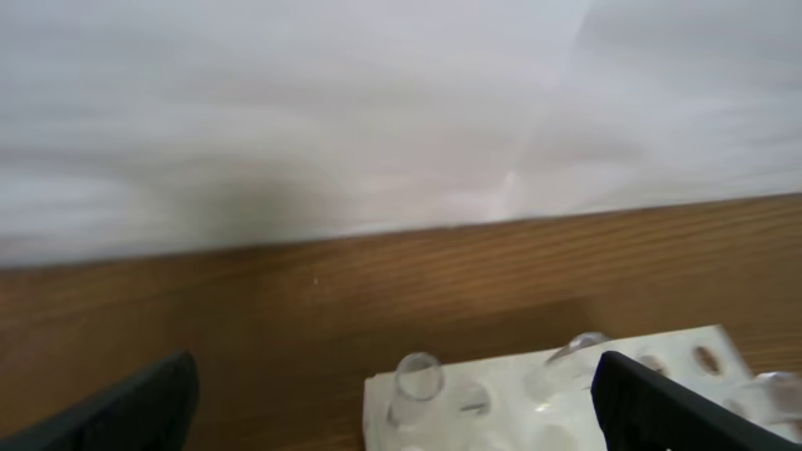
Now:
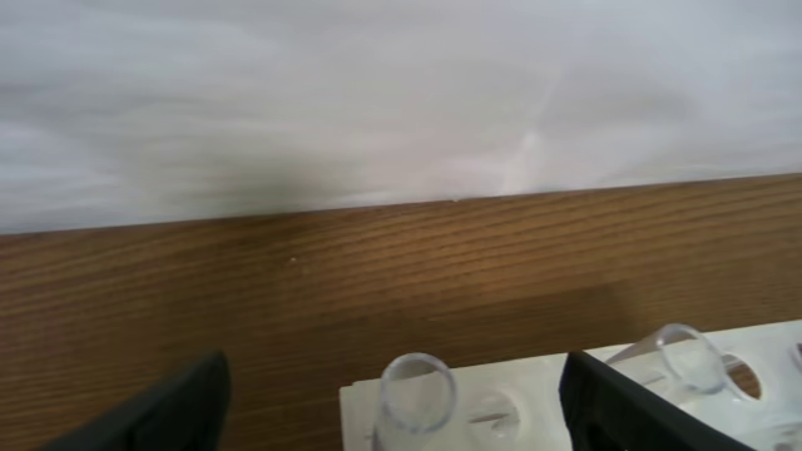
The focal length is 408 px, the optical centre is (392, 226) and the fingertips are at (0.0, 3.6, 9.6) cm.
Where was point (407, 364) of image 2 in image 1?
[410, 361]
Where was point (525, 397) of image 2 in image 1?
[495, 386]
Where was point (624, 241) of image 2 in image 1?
[593, 261]
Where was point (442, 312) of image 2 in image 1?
[439, 324]
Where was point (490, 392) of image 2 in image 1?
[473, 383]
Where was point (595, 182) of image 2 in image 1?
[569, 209]
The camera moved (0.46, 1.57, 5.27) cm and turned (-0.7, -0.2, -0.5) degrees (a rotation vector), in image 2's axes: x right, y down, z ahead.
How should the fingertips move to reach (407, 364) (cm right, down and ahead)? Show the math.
Match in image 1: (410, 361)
Lens distortion: small
With the camera's turn undone = (410, 361) rotated by (0.7, 0.2, 0.5) degrees = (410, 356)
Disparity in y = 356 - 364 = -8 px, too small to triangulate
Estimated depth: about 13.4 cm
Right of the camera = (x - centre x) * depth / focal length = (407 - 392) * 13.4 / 408 = 0.5 cm
Down from the camera = (y - centre y) * depth / focal length = (364 - 226) * 13.4 / 408 = 4.5 cm
From the fingertips = (right, down, depth) - fingertips = (0.5, 4.5, 13.4) - (0.0, 3.6, 9.6) = (0.5, 0.9, 3.8) cm
Between the fingers? no
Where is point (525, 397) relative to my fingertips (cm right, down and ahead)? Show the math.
Match in image 1: (495, 386)
Lens distortion: small
With the camera's turn undone = (495, 386) rotated by (0.7, 0.2, 0.5) degrees = (495, 381)
Disparity in x = 495 - 525 = -30 px
Pixels from centre = 495 - 392 = 103 px
Depth = (focal length * move right - pixels from centre * move ahead) / disparity = (408 * 0.46 - 103 * 5.27) / (-30) = (187.68 - 542.81) / (-30) = -355.13 / (-30) = 11.8 cm
Right of the camera = (x - centre x) * depth / focal length = (525 - 392) * 11.8 / 408 = 3.8 cm
Down from the camera = (y - centre y) * depth / focal length = (397 - 226) * 11.8 / 408 = 4.9 cm
From the fingertips = (right, down, depth) - fingertips = (3.8, 4.9, 11.8) - (0.0, 3.6, 9.6) = (3.8, 1.3, 2.2) cm
Between the fingers? no
